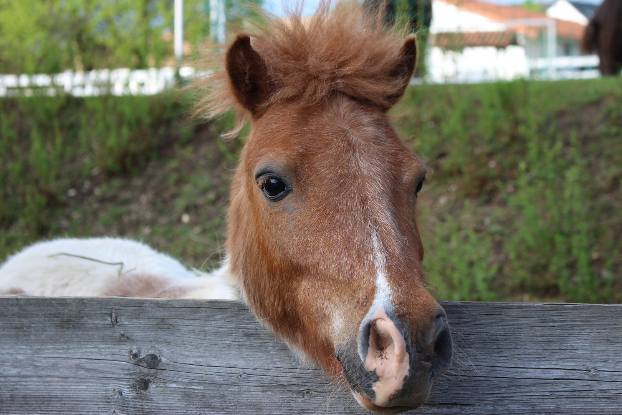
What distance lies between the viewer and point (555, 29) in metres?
40.3

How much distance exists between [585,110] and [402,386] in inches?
253

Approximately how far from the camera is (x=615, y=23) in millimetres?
11344

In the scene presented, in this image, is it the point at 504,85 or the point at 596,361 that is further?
the point at 504,85

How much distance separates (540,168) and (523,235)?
3.29 ft

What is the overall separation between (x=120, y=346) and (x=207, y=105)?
4.10ft

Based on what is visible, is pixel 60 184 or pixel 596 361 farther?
pixel 60 184

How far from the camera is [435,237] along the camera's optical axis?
4.16 metres

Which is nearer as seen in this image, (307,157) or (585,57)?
(307,157)

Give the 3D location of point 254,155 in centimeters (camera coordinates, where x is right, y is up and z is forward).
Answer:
(-26, 24, 200)

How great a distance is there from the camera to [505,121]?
236 inches

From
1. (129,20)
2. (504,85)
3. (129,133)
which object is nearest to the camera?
(504,85)

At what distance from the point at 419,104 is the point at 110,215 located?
5.02 metres

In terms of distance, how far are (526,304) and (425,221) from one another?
1.04 m

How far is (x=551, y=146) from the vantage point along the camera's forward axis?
5.76 meters

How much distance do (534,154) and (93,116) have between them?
6837mm

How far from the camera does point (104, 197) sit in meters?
6.75

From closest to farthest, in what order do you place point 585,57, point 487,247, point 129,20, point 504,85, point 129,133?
point 487,247, point 504,85, point 129,133, point 129,20, point 585,57

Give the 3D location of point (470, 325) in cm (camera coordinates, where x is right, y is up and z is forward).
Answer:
(62, -46, 170)

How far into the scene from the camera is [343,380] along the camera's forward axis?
5.41 ft

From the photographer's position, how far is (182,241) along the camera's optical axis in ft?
19.2

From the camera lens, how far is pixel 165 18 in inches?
478

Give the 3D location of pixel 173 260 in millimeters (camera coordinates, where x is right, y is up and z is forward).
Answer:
(-1160, -445, 3699)
